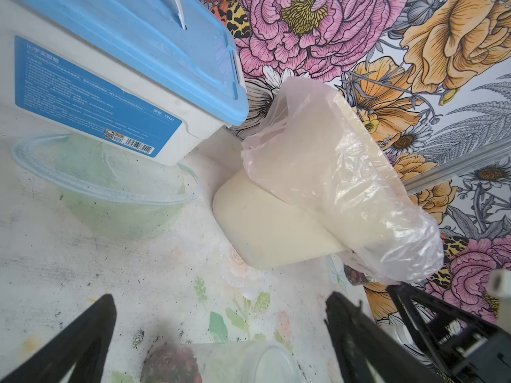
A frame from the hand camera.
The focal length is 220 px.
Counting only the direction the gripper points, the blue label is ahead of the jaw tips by 21.4 cm.
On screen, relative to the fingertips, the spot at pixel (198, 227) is higher.
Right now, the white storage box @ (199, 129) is 25.7 cm from the gripper tips.
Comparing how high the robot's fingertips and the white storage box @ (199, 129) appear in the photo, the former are lower.
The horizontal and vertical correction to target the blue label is 15.2 cm left and 6.0 cm up.
